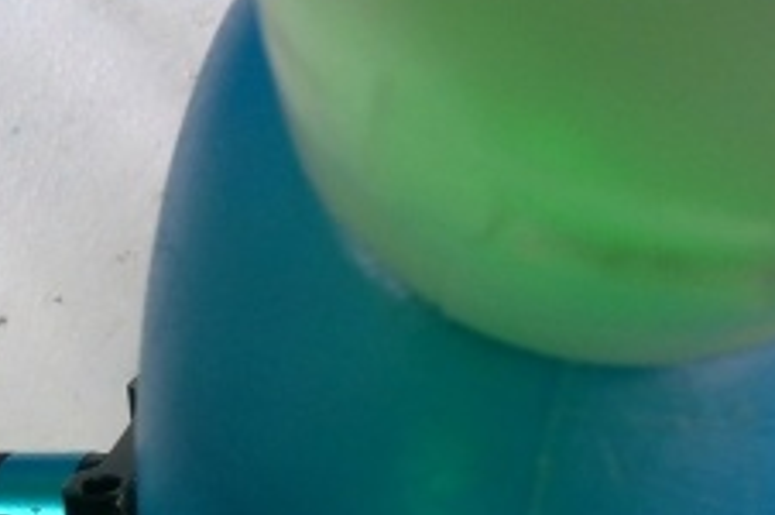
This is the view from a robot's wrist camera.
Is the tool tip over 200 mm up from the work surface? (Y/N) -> N
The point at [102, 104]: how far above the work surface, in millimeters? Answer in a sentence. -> Measured up from the work surface, the point at [102, 104] is at 0 mm.
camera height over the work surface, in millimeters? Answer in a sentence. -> The camera is 206 mm above the work surface.
